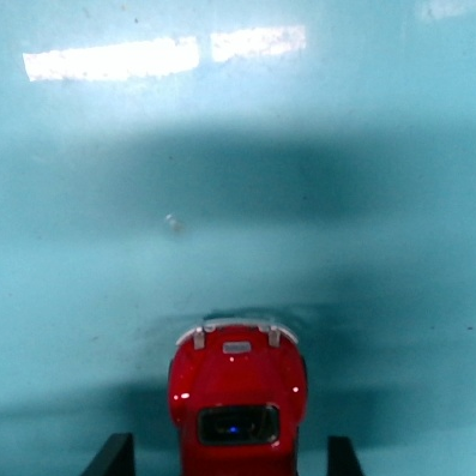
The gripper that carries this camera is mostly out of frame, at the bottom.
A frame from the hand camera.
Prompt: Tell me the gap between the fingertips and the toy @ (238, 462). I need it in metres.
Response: 0.02 m

